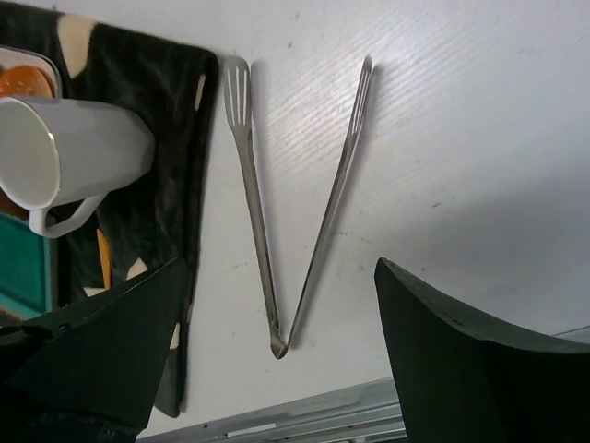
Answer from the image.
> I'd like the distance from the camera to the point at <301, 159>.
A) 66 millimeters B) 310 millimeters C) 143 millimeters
B)
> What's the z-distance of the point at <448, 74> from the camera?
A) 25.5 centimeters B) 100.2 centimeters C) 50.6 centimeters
A)
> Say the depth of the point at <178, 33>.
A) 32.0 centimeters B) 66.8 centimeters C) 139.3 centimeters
A)
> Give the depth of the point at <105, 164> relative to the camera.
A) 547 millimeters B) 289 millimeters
B)
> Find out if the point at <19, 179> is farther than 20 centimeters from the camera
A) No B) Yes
B)
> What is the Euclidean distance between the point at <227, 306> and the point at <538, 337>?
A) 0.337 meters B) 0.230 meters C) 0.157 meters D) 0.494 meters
A)
